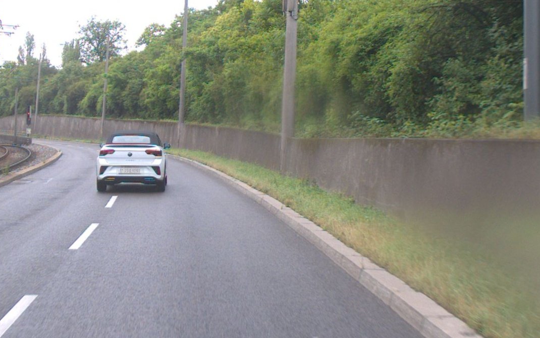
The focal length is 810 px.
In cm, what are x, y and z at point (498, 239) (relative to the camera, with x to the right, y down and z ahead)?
(247, 72, 906)

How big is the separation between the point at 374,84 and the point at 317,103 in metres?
8.11

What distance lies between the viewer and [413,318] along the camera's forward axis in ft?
22.4

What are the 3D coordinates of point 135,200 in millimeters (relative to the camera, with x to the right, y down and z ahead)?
(-2978, 661, 17869)

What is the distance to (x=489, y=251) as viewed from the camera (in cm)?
880

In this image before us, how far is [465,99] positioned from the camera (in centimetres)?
1455

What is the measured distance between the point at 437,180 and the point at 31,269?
18.2 feet

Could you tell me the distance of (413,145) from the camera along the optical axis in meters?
12.6

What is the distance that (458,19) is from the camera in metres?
15.3

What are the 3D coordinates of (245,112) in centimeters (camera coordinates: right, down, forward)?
(-128, -275, 4154)

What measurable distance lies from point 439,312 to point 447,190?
452 centimetres

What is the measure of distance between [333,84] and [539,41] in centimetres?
912

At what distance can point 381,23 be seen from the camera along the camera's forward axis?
17.5m

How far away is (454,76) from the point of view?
1498cm

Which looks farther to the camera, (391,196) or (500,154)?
(391,196)

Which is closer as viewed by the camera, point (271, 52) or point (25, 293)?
point (25, 293)

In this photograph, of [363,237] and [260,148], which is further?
[260,148]

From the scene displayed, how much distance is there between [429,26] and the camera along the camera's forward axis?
1569 centimetres

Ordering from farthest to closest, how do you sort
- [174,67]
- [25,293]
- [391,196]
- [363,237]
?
[174,67], [391,196], [363,237], [25,293]

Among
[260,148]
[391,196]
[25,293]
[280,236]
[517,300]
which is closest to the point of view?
[517,300]

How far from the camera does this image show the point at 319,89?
80.3 ft

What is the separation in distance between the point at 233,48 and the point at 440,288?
4009 cm

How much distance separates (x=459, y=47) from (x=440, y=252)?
7.81 meters
